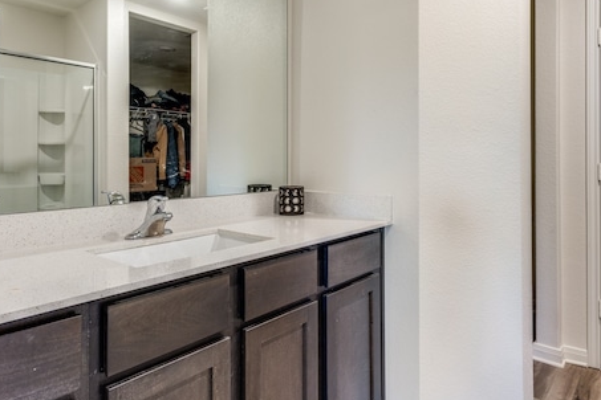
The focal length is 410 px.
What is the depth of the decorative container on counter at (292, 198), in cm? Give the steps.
Edges: (291, 185), (291, 215)
Real size ≈ 14.4 cm
Size in the image = 215 − 185 = 30 px
Depth = focal length × real size ÷ size in the image = 410 × 14.4 ÷ 30 = 196.8 cm
